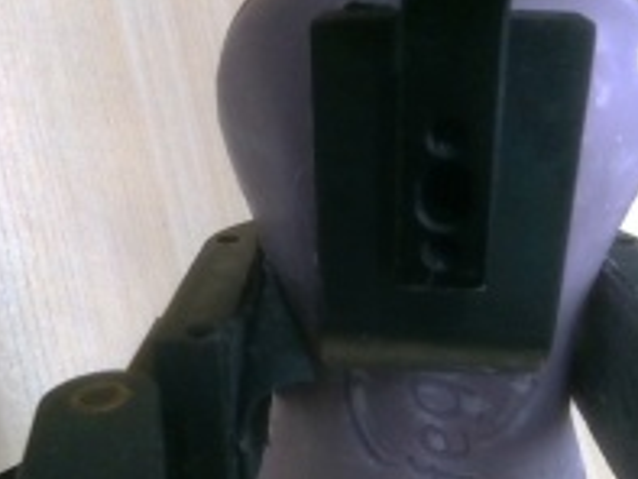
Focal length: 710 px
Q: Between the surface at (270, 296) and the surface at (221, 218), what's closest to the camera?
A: The surface at (270, 296)
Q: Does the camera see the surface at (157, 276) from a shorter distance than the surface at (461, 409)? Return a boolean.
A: False
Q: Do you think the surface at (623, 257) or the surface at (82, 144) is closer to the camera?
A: The surface at (623, 257)
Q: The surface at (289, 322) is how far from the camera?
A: 8.6 centimetres
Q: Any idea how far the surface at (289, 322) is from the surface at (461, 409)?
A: 2.3 centimetres
